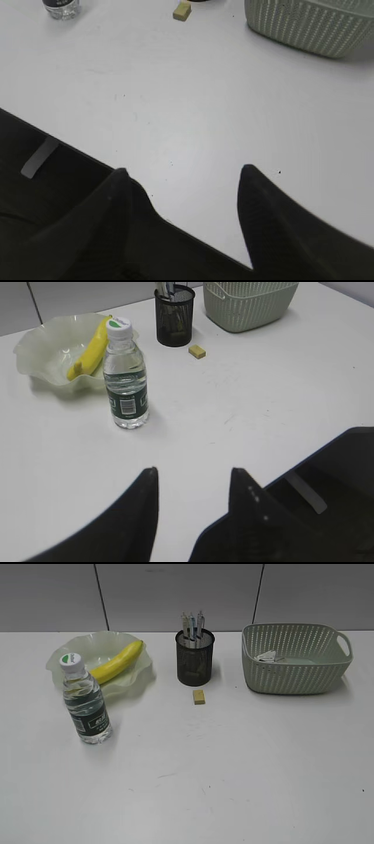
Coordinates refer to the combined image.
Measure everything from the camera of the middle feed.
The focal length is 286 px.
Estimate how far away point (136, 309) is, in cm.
71.8
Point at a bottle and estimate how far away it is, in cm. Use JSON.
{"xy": [124, 376], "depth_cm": 37.8}
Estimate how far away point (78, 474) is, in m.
0.39
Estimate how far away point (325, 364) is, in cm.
59.4
